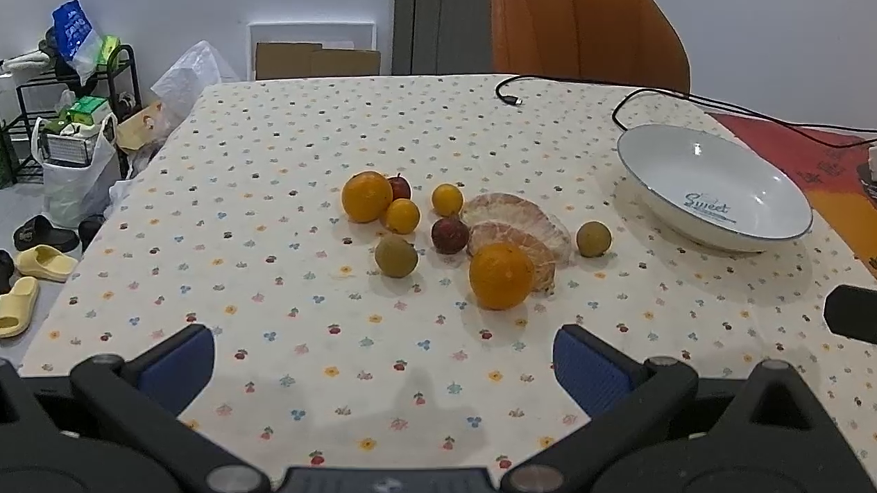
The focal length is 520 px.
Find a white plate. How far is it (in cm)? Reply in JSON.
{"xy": [713, 189], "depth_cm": 44.7}
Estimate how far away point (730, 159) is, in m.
0.46
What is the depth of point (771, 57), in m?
1.01
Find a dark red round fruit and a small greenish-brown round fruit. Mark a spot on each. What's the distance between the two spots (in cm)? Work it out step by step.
Dark red round fruit: pixel (447, 233), depth ≈ 35.7 cm
Small greenish-brown round fruit: pixel (397, 258), depth ≈ 33.3 cm
Gap across the image ≈ 3.8 cm
Depth gap = 35.7 − 33.3 = 2.4 cm
Straight-line distance = √(gap across the image² + depth gap²) = √(3.8² + 2.4²) = 4.5 cm
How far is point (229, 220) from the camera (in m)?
0.39
